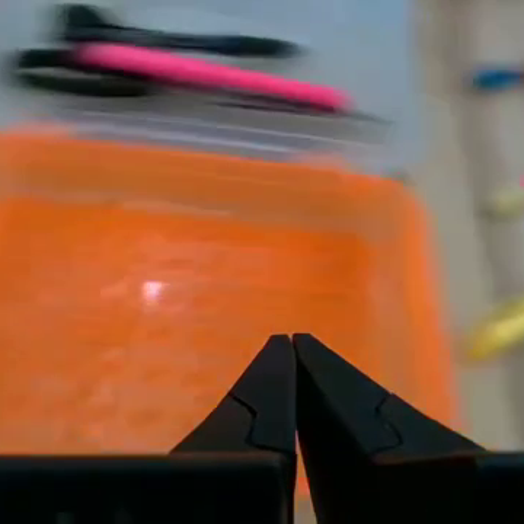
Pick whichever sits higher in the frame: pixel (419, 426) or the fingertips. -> the fingertips
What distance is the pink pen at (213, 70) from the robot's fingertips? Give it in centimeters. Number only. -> 18.3
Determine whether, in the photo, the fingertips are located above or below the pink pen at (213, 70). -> below
